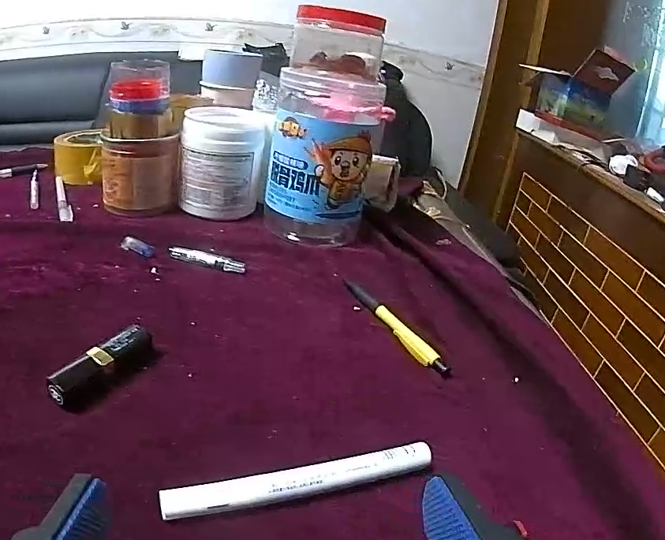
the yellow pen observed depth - 357 mm.
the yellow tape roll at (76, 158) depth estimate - 517 mm.
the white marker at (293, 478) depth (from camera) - 214 mm.
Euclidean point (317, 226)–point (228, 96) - 206 mm.
